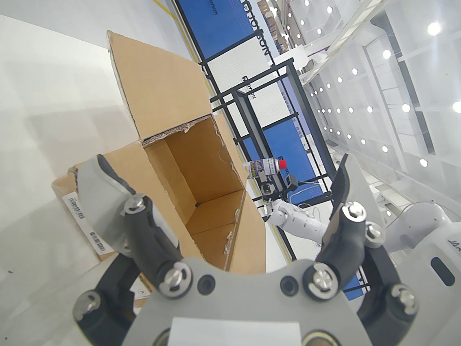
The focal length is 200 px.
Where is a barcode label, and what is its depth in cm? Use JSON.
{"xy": [71, 201], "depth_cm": 24.9}
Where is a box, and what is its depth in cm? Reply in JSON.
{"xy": [183, 161], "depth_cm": 54.7}
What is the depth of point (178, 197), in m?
0.496
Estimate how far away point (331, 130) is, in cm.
655.6
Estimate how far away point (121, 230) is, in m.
0.079
